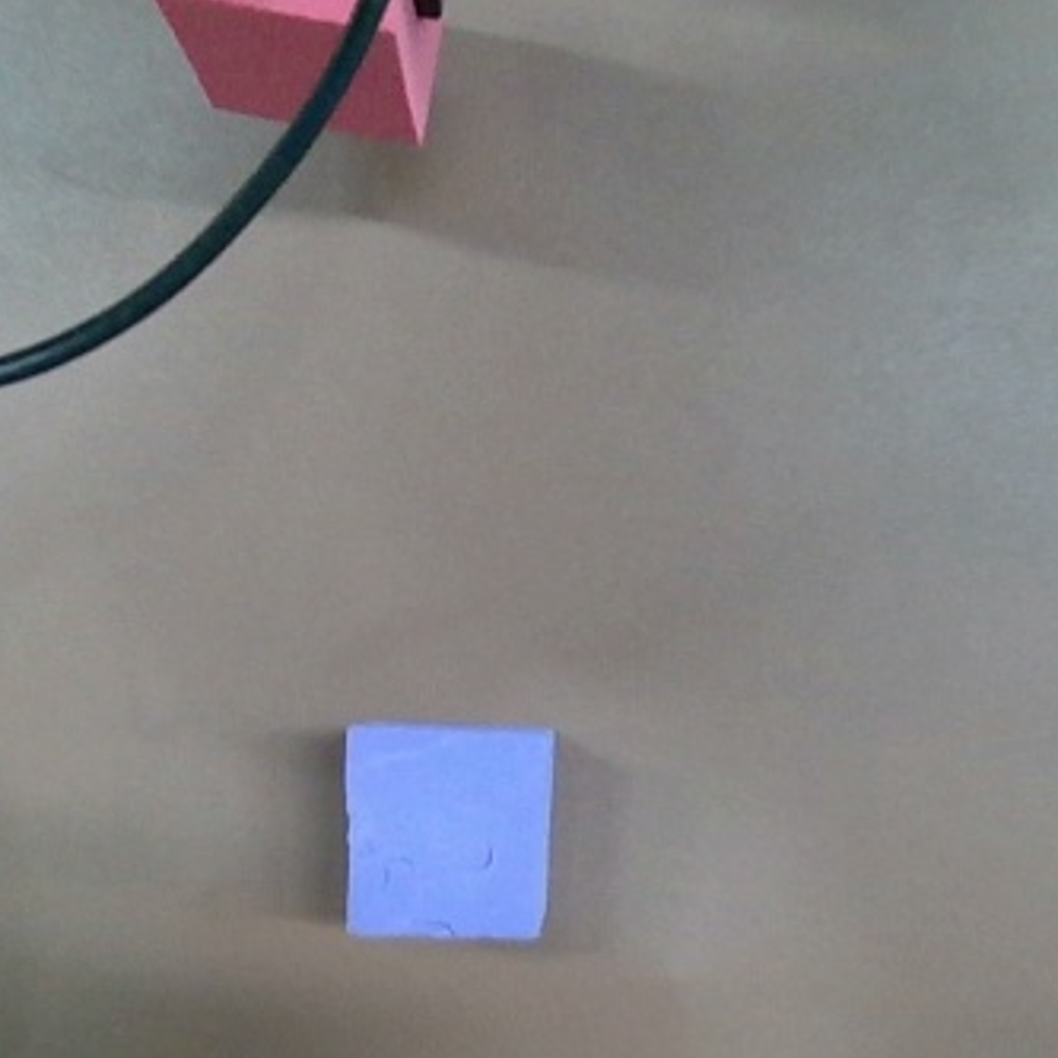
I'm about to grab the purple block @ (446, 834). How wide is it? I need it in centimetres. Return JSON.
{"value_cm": 6.0}
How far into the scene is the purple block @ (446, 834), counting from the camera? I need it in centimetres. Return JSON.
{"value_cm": 36.1}
